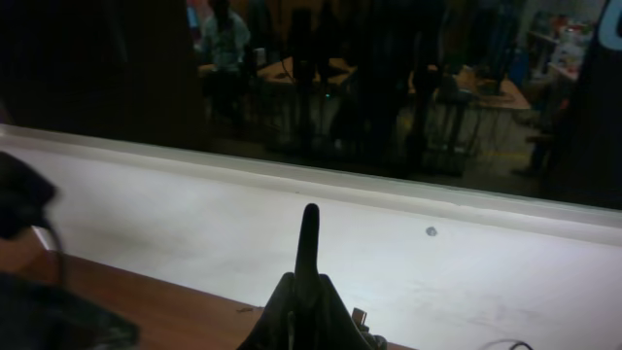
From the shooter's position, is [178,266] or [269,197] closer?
[269,197]

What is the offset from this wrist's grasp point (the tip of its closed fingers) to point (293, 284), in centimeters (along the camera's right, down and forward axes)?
(-0.4, -0.6, -1.1)

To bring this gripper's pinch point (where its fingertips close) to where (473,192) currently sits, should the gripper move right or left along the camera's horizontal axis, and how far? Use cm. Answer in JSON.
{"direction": "right", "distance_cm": 27.6}

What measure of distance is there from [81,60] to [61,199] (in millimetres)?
357

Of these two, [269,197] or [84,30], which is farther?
[84,30]

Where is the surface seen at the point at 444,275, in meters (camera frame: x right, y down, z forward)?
(0.247, 0.184, 0.569)

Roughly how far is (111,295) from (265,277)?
43.3 centimetres

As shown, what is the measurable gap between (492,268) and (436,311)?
152mm

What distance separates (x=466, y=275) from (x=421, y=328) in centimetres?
17.8

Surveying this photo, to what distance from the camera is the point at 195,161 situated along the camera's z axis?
64.4 centimetres

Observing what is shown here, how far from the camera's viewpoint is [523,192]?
597mm

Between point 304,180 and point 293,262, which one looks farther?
point 293,262

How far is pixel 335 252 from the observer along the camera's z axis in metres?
0.619

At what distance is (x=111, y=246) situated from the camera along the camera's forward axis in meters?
0.846

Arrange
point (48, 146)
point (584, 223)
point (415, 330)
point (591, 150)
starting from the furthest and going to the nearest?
point (48, 146) > point (415, 330) > point (591, 150) > point (584, 223)

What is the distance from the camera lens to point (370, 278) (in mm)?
625

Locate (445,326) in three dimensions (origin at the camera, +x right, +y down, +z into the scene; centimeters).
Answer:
(27.7, 30.6, 63.1)

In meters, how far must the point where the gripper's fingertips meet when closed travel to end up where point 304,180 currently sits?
0.489

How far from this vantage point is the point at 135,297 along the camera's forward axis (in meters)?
0.808

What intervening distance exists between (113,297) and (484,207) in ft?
2.908

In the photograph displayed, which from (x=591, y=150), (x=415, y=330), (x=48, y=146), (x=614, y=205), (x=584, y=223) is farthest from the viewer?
(x=48, y=146)

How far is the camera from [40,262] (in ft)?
2.985

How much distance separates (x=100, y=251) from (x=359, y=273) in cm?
72.5

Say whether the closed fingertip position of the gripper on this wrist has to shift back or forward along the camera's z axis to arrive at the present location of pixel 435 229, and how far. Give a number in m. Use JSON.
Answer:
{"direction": "forward", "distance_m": 0.432}

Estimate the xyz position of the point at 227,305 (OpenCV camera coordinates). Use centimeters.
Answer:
(-20.1, 33.0, 78.9)

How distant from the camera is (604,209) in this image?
0.489 metres

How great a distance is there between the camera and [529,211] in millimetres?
489
